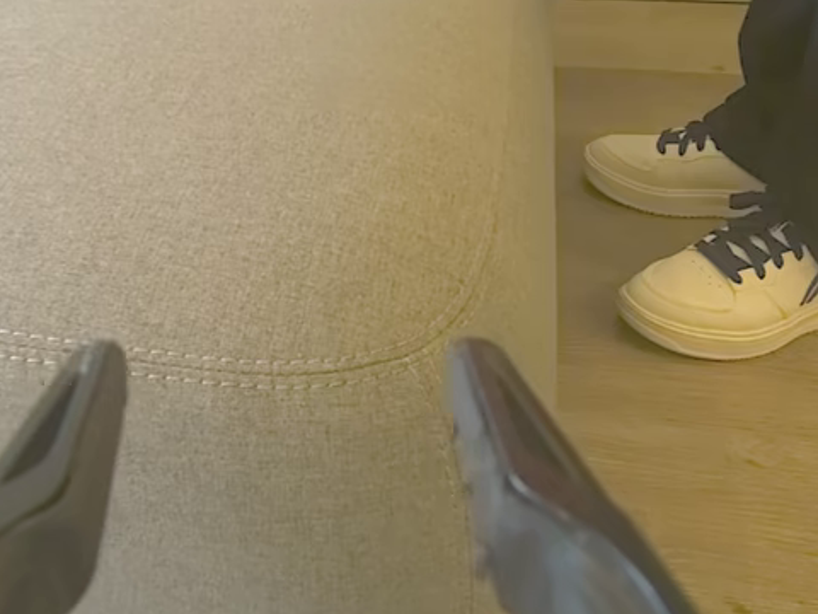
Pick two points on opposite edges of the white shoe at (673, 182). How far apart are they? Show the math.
Actual size ≈ 10.5 cm
Edges: (673, 130), (673, 215)
Size in pixels = 215 - 130 = 85 px
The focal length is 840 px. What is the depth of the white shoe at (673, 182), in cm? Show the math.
Depth = focal length * actual size / size in pixels = 840 * 10.5 / 85 = 103.8 cm
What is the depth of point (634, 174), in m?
1.002
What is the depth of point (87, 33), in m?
0.442
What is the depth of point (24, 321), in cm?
31.3
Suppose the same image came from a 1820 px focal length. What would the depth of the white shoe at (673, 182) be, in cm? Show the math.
Depth = focal length * actual size / size in pixels = 1820 * 10.5 / 85 = 224.8 cm
